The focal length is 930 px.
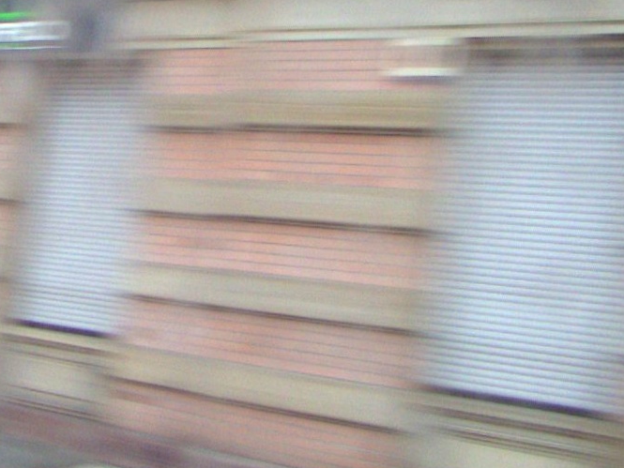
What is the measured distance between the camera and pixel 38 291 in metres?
8.18

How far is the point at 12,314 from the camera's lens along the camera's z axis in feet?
26.6

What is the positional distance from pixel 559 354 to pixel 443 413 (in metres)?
0.84

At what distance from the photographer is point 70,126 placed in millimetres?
8277

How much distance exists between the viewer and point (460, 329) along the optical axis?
6917 mm

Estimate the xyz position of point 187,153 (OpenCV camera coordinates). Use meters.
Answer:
(-1.02, -0.63, 7.59)

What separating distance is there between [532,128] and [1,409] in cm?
485

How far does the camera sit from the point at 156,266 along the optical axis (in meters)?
7.50

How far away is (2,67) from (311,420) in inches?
165

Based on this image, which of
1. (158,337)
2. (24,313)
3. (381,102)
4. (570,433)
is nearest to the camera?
(570,433)

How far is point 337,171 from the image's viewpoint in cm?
703

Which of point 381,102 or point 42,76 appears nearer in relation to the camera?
point 381,102

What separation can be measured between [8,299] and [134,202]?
1.59 m

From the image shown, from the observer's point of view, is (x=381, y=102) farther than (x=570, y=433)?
Yes

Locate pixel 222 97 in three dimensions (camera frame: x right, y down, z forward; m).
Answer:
(-0.72, -1.05, 7.47)

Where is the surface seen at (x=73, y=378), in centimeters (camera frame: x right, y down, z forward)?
(-204, 120, 776)

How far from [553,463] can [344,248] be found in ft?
6.46

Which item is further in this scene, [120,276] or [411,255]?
[120,276]

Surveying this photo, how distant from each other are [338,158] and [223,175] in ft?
3.20

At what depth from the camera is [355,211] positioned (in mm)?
6872

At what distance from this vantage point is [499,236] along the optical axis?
693 cm

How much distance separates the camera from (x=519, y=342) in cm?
680

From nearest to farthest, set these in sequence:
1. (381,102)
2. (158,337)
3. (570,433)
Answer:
(570,433)
(381,102)
(158,337)
